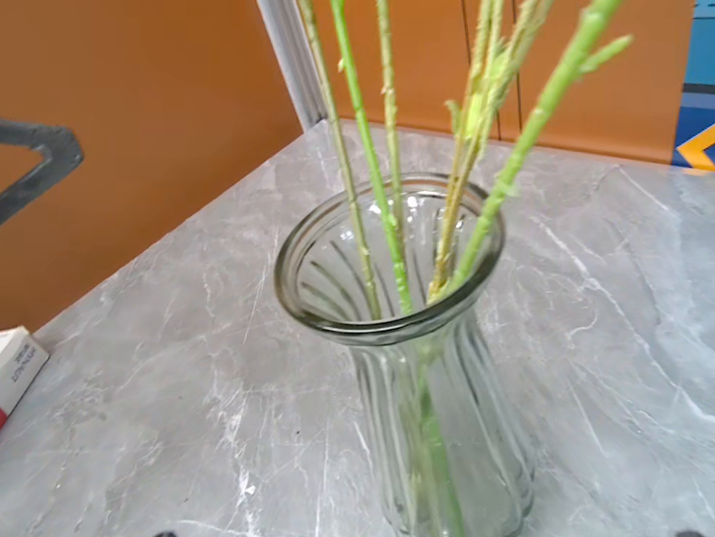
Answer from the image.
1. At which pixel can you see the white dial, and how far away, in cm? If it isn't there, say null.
null
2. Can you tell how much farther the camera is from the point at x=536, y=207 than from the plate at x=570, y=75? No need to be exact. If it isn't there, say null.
null
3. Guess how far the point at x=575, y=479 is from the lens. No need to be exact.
32 cm
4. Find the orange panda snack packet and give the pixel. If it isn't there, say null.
null
